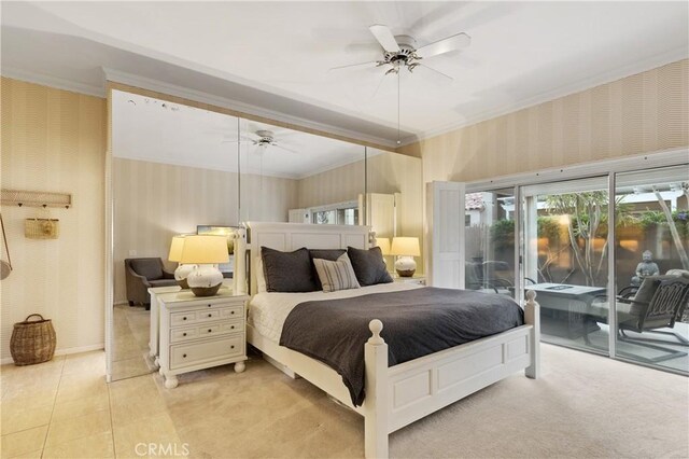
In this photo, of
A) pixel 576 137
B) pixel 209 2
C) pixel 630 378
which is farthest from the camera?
pixel 576 137

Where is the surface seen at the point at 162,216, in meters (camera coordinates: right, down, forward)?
(-1.83, -0.14, 3.41)

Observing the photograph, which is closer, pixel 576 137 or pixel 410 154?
pixel 576 137

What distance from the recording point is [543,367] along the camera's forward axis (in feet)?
10.8

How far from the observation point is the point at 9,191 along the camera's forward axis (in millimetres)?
3305

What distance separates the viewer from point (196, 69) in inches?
129

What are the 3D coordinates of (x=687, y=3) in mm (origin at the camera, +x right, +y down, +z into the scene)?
(2464, -1621, 2438)

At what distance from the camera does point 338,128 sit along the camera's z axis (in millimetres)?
5020

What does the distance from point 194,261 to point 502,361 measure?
9.15 ft

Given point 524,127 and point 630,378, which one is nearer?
point 630,378

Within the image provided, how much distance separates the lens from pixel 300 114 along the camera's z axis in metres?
4.48

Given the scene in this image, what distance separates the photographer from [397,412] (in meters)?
2.04

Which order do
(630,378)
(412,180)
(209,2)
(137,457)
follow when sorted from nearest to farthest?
(137,457) < (209,2) < (630,378) < (412,180)

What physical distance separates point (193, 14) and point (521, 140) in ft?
12.3

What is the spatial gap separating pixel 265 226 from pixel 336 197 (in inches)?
46.8

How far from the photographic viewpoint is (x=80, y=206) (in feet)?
11.9

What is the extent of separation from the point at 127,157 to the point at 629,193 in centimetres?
501

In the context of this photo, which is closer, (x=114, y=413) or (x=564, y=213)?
(x=114, y=413)

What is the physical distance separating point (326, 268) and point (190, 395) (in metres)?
1.62

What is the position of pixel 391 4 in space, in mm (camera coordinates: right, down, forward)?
(340, -1629, 2461)

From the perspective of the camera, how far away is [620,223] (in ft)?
11.7

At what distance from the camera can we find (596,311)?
3.87 meters

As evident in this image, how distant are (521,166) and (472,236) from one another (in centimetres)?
126
